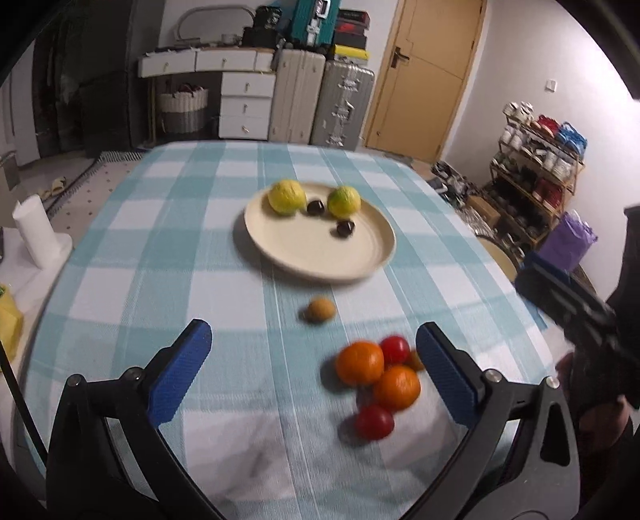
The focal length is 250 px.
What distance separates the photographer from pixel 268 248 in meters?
0.283

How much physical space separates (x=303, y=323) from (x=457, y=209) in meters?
1.575

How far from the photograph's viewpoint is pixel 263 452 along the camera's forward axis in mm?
132

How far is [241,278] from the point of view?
9.79 inches

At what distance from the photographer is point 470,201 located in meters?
1.421

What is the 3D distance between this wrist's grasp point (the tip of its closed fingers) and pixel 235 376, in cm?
10.1

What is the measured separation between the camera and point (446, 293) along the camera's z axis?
292mm

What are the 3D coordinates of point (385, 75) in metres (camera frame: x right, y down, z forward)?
(0.596, -1.492, 1.629)

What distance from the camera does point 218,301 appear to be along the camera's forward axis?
0.222 metres

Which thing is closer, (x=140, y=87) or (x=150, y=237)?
(x=150, y=237)

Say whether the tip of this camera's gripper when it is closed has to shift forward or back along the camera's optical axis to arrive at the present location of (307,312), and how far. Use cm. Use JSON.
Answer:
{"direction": "forward", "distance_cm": 9.5}

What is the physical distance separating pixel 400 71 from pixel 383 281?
2161 millimetres

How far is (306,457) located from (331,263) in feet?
0.679

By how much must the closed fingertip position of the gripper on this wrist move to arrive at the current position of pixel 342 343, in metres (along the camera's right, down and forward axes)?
(0.026, 0.050, 0.086)

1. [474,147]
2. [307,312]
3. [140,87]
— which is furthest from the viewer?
[474,147]

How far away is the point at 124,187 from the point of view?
0.323 metres

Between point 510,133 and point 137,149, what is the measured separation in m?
2.594

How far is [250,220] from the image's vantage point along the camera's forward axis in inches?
11.59

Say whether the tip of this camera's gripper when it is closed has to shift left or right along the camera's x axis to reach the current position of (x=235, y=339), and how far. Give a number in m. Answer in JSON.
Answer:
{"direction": "left", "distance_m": 0.069}

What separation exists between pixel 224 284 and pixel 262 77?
1.502 m

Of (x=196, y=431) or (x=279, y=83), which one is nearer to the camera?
(x=196, y=431)

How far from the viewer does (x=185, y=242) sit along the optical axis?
0.877 ft

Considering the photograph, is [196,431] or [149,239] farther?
[149,239]

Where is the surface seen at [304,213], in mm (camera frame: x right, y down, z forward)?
(-14, -56, 349)

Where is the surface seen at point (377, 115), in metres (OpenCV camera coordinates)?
(0.563, -1.217, 1.901)

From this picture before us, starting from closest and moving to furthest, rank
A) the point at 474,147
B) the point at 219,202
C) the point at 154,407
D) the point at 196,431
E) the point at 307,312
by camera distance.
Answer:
the point at 154,407
the point at 196,431
the point at 307,312
the point at 219,202
the point at 474,147

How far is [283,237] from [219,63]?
144.1cm
